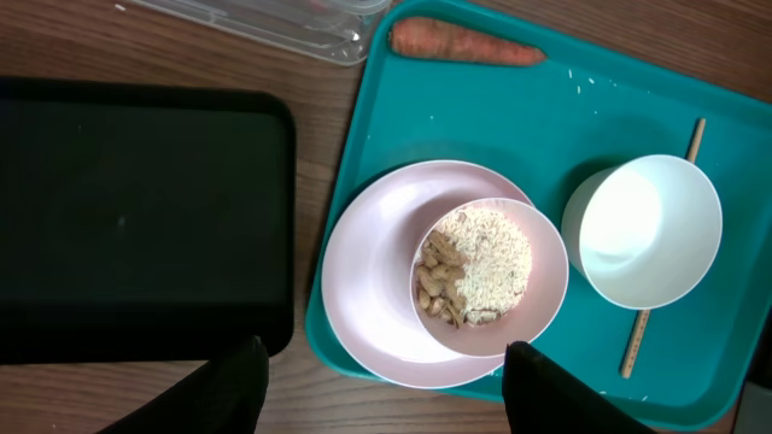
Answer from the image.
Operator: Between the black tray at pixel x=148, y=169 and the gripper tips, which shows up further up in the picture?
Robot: The black tray at pixel x=148, y=169 is further up in the picture.
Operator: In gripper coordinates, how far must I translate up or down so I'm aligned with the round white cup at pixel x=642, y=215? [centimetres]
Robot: It's 7 centimetres down.
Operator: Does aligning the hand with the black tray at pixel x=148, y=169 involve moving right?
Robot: No
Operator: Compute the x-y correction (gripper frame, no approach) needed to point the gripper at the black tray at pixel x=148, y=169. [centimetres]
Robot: The gripper should go 18 centimetres left and 2 centimetres down.
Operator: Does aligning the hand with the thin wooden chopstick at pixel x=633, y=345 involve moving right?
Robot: Yes
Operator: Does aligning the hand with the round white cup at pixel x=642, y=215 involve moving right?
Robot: Yes
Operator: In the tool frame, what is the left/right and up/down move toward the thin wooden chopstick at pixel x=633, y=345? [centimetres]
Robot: It's 23 centimetres right and 19 centimetres down.
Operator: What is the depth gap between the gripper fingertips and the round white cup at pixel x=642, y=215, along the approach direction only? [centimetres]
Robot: Roughly 23 centimetres.
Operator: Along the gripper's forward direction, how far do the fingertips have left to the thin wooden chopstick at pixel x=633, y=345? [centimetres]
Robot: 20 centimetres ahead.
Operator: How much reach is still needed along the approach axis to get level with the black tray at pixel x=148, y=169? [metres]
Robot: Around 0.20 metres forward.
